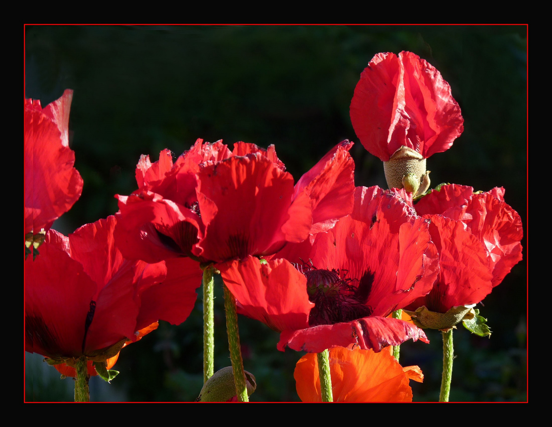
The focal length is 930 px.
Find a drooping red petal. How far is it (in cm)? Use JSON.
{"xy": [352, 335], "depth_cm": 47.2}
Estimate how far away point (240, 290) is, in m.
0.485
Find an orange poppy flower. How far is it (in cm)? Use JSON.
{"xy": [357, 376], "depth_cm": 57.9}
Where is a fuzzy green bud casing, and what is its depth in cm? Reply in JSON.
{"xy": [224, 386], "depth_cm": 54.0}
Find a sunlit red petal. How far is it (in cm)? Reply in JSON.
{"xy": [48, 163], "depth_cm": 47.7}
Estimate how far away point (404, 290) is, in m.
0.509
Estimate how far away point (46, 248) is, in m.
0.512
